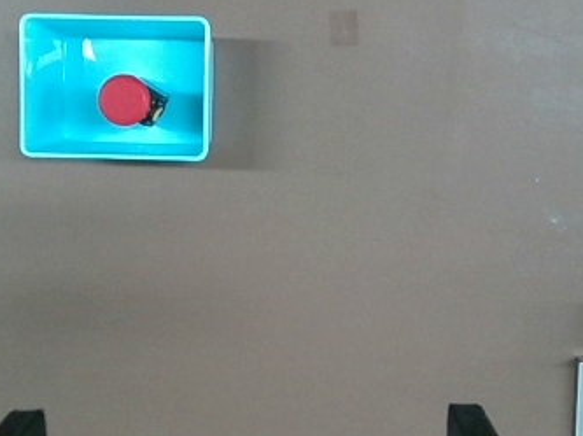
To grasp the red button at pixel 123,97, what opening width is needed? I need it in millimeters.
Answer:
I'd say 37 mm.
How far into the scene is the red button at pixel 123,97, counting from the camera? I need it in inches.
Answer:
Its depth is about 19.6 in.
